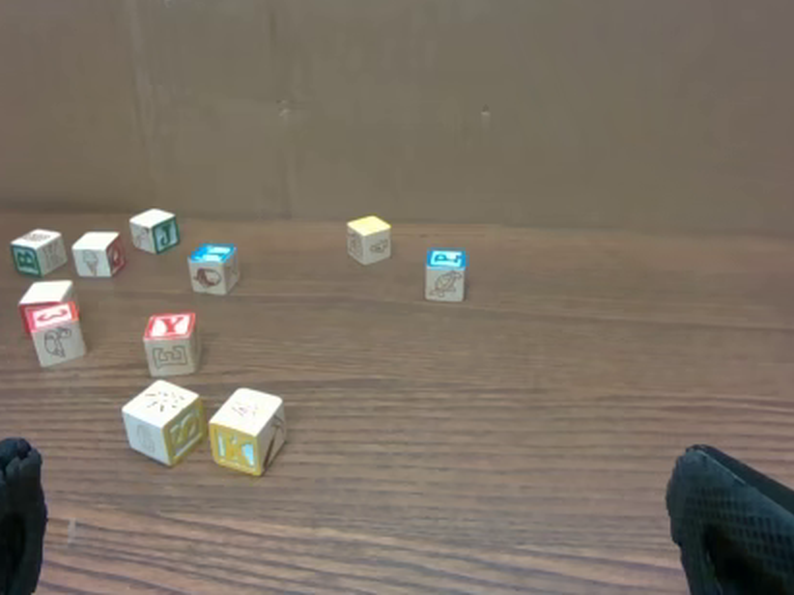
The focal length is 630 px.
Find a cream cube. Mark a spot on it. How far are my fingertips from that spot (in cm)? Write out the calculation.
Where the fingertips would meet: at (369, 474), depth ≈ 9.5 cm
Cream cube: at (165, 412), depth ≈ 33.5 cm
Ahead = object depth − fingertip depth = 33.5 − 9.5 = 24.0 cm
Right of the fingertips ≈ -11.0 cm
Down from the fingertips ≈ 5.5 cm
Straight-line distance = √(ahead² + right² + down²) = √(24.0² + (-11.0)² + 5.5²) = 27.0 cm
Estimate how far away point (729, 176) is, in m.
0.579
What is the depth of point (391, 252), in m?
0.570
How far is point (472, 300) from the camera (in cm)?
49.6
